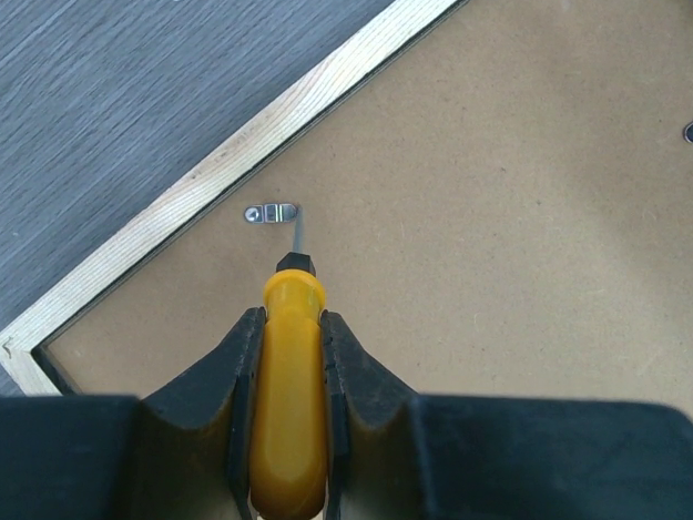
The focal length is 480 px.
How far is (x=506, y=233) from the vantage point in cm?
20.8

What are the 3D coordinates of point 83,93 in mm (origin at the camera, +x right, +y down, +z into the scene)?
(-119, -76, 205)

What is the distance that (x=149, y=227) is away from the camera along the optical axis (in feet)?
0.64

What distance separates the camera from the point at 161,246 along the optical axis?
0.675 feet

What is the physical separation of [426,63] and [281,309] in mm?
126

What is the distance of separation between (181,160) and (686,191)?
21.2 cm

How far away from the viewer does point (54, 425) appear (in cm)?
3.1

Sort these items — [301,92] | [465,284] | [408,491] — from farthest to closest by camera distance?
[465,284], [301,92], [408,491]

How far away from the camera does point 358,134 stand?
0.665ft

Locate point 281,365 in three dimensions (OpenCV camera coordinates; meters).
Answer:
(-0.014, 0.022, 0.098)

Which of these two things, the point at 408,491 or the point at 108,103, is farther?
the point at 108,103

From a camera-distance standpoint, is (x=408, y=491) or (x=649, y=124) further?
(x=649, y=124)

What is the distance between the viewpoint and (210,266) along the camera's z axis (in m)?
0.21

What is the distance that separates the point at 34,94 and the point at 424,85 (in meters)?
0.17

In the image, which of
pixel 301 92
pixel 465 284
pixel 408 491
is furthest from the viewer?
pixel 465 284

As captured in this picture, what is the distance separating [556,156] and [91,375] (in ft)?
0.74

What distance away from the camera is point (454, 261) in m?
0.21

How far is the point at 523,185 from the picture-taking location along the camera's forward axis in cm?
20.6

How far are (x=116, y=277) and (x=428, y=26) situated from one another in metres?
0.17

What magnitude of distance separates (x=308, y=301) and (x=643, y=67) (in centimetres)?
16.8

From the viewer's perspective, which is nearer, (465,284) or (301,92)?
(301,92)

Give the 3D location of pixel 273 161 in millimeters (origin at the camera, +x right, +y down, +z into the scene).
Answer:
(-32, -42, 203)

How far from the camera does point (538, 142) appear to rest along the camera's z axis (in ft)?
0.67
